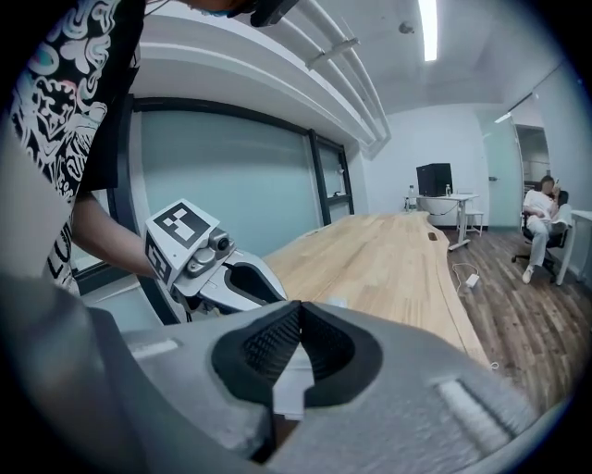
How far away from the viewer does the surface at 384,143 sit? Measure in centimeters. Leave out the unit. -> 251.4
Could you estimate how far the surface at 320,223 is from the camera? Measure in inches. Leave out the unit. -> 70.5
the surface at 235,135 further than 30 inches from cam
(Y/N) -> Y
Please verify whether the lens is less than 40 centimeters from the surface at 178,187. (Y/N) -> N
